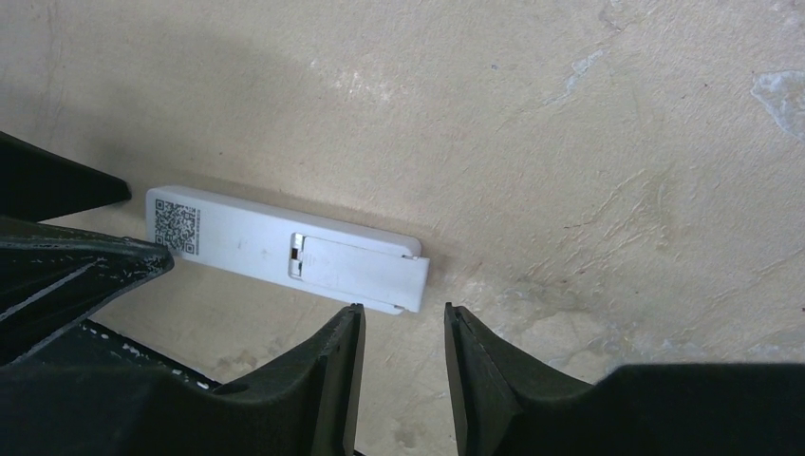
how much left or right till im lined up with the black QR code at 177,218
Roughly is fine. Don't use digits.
Left twelve centimetres.
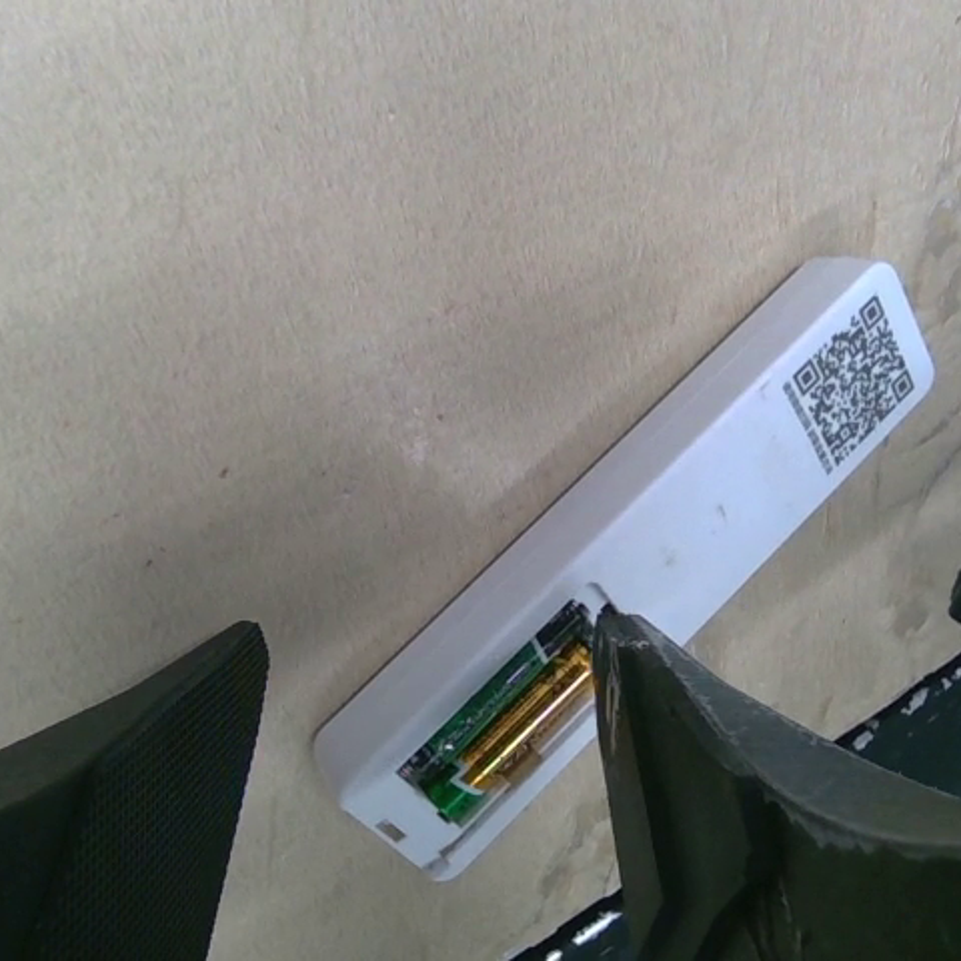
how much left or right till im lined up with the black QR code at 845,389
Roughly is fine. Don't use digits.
Right eight centimetres.
